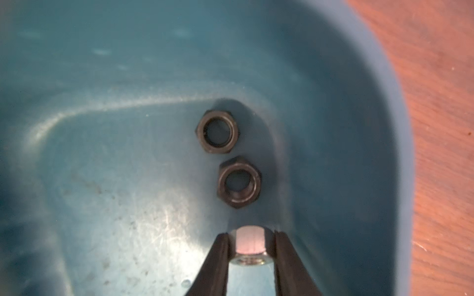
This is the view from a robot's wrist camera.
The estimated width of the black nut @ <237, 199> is 2.5 cm.
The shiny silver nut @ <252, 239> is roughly 2.2 cm across.
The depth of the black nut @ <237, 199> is 9.5 cm.
